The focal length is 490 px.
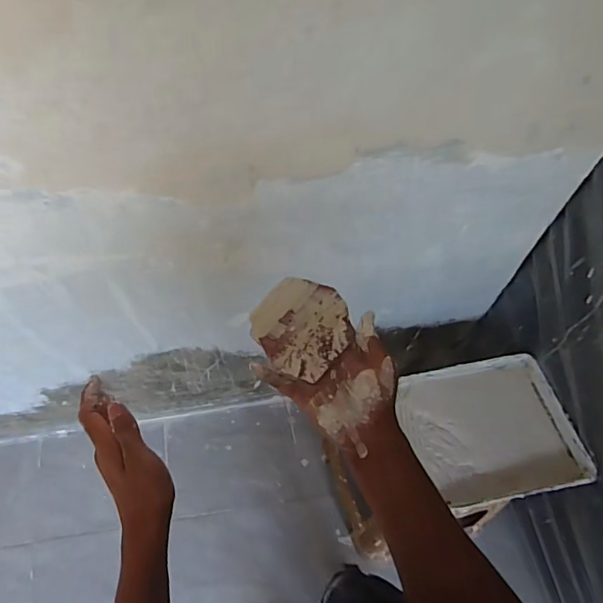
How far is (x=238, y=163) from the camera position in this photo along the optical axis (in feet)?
2.24

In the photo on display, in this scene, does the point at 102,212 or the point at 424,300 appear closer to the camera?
the point at 102,212

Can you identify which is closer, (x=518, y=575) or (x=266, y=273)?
(x=266, y=273)

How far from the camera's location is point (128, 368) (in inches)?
45.68

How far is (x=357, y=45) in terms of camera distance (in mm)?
572

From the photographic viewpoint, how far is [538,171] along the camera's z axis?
32.18 inches

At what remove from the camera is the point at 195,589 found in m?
1.25

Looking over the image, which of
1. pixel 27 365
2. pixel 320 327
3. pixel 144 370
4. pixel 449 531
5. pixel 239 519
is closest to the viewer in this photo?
pixel 449 531

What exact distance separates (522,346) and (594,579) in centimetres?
46.2

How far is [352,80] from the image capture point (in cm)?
60.7

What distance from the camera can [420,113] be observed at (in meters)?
0.67

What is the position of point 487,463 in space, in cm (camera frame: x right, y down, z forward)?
(35.7, 31.6, 100.5)

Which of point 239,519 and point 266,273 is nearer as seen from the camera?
point 266,273

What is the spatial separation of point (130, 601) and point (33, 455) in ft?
3.89

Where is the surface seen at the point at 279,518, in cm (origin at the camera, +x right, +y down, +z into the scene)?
(-6.6, 59.2, 133.5)

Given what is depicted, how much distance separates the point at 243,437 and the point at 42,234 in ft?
3.10

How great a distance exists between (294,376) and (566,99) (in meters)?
0.54

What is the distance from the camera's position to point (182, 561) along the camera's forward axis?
4.172 ft

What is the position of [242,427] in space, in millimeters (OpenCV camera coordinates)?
(-183, 381, 1470)

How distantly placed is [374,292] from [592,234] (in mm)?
386

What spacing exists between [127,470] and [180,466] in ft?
3.66

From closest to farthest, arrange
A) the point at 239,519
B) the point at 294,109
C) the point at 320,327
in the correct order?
the point at 320,327 → the point at 294,109 → the point at 239,519

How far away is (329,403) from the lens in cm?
49.3
